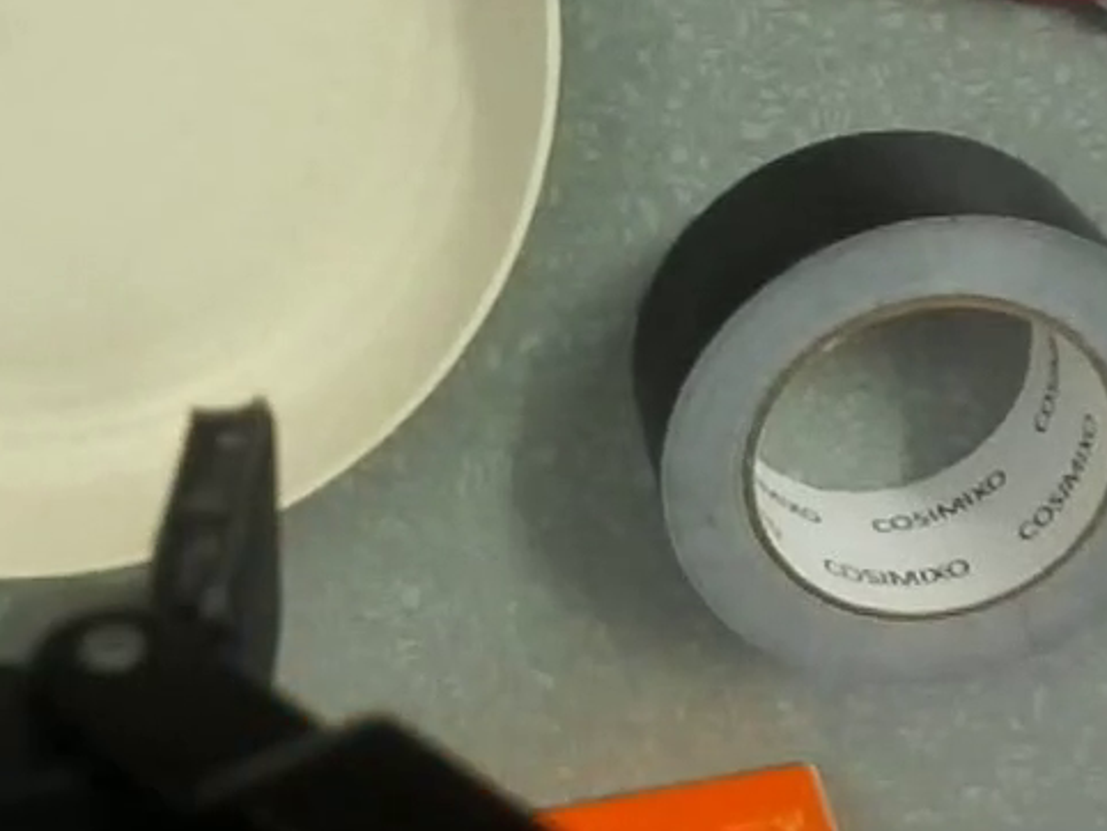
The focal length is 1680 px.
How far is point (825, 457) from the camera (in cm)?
42.3
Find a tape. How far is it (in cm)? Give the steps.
Location: (896, 581)
Edges: (858, 136), (981, 664)
Size in the image = √((981 − 858)² + (664 − 136)²) = 542 px
Actual size ≈ 12.3 cm
Distance from the camera = focal length × actual size / size in the image = 1680 × 12.3 / 542 = 38.1 cm
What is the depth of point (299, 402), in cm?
39.8
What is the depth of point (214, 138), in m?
0.38
